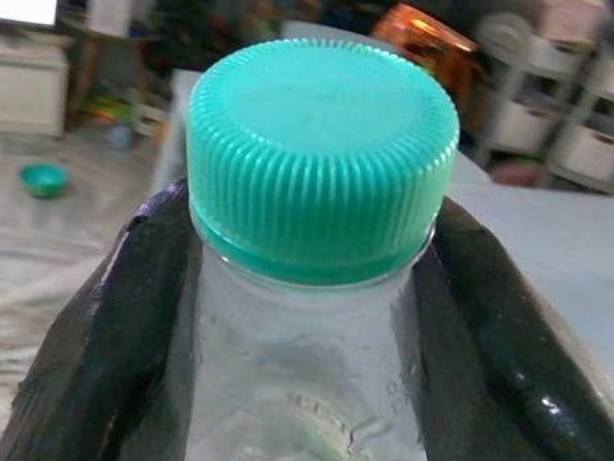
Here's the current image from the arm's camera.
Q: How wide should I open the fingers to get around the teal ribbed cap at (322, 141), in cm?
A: 3.2
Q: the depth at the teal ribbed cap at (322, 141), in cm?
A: 6.1
